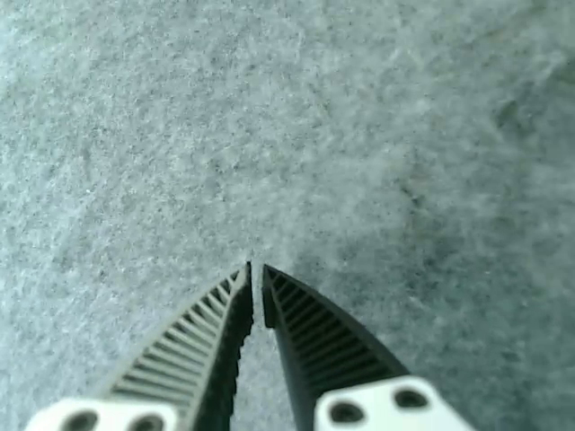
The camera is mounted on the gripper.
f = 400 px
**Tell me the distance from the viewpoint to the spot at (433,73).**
Approx. 0.142 m

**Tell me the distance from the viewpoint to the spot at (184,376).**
Approx. 0.087 m

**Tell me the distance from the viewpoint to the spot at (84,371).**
Approx. 0.158 m

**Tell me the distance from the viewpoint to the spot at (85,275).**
Approx. 0.165 m

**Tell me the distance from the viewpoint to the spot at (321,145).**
Approx. 0.148 m

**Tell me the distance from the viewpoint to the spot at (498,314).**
Approx. 0.126 m

